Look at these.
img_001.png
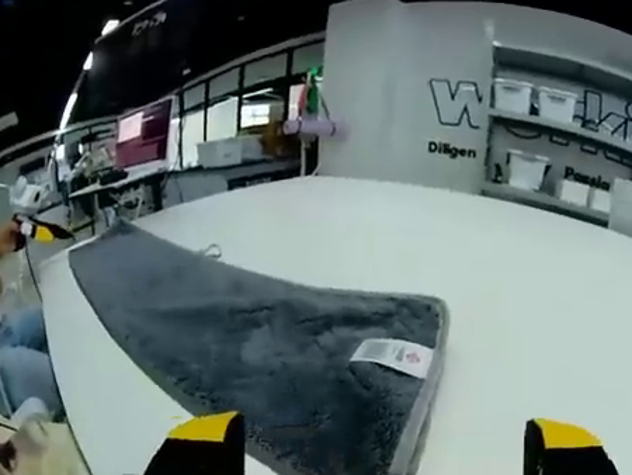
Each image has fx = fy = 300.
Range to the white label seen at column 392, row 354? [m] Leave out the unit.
0.18
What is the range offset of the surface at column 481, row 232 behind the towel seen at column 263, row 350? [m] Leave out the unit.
0.32
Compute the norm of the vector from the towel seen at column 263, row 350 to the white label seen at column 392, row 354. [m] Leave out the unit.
0.09
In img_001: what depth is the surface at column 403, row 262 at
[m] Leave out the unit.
0.39
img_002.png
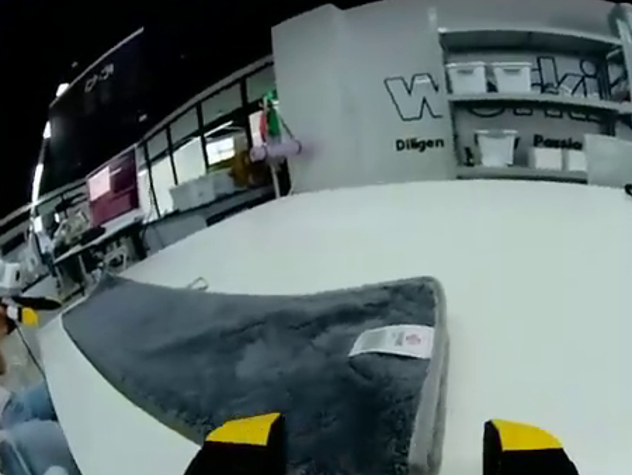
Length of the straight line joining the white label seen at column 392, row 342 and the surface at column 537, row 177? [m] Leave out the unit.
2.53
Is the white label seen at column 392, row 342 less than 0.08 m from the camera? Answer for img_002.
No.
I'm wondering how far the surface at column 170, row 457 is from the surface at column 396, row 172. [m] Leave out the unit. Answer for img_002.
2.83
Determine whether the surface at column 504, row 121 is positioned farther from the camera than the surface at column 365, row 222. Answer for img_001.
Yes.
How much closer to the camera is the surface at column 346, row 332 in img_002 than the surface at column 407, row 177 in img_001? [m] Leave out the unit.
2.56
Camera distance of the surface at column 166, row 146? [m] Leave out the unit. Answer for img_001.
0.89
